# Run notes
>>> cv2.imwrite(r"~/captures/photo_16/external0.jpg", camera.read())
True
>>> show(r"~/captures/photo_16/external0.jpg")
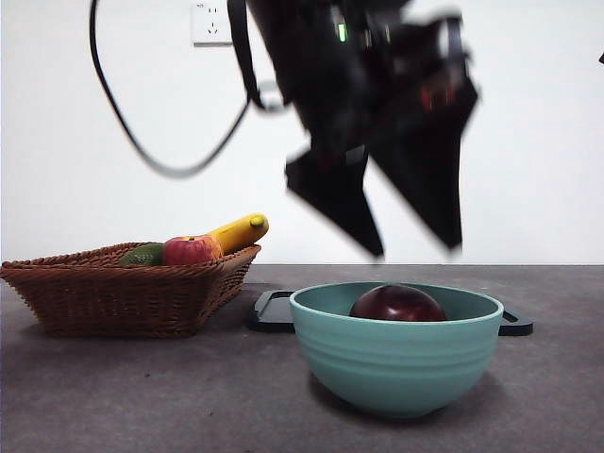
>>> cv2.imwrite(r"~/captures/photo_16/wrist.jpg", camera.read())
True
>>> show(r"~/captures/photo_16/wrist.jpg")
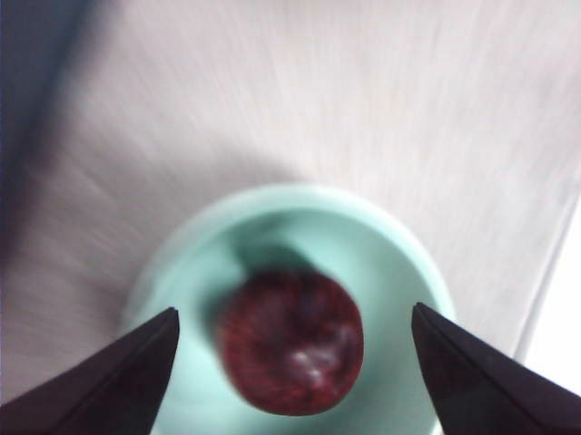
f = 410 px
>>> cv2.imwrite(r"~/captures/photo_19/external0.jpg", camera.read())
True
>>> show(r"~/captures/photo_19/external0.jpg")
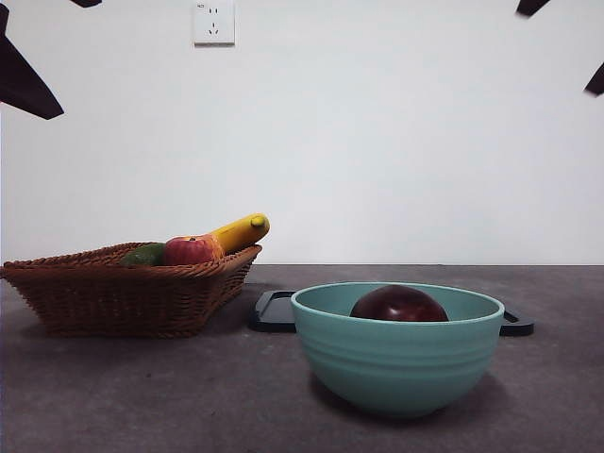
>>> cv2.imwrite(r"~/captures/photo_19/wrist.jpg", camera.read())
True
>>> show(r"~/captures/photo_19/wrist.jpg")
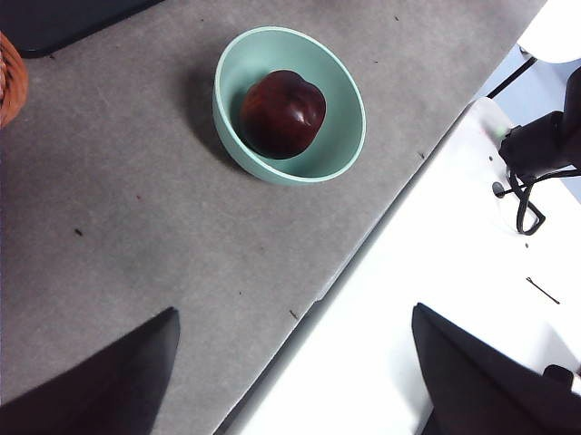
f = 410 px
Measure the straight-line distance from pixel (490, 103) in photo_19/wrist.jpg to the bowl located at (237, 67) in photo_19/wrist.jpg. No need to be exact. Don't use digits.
Thirteen inches.

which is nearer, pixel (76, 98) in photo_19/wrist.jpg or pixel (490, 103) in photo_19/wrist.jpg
Pixel (76, 98) in photo_19/wrist.jpg.

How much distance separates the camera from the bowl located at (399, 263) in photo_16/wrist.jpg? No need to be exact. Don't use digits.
Seven inches.

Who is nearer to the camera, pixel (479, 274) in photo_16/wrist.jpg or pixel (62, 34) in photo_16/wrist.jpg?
Pixel (62, 34) in photo_16/wrist.jpg.

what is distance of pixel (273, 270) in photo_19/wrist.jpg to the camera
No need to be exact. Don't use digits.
Twelve inches.

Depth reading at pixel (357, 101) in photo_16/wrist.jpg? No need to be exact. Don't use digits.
Eight inches.

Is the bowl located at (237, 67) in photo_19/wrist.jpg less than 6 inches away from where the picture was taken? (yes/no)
No.

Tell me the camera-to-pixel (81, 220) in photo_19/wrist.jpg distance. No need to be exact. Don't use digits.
Ten inches.

